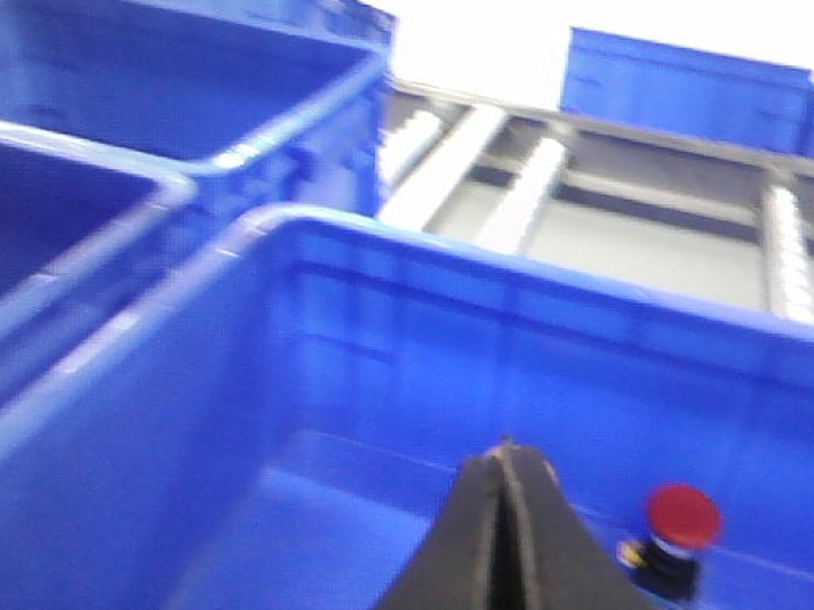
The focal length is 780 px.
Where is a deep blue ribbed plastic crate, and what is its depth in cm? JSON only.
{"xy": [677, 90], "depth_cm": 114.1}
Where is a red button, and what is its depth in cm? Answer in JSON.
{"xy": [685, 518], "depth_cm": 37.9}
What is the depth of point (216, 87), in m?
0.739
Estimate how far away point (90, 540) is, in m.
0.317
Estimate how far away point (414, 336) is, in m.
0.438
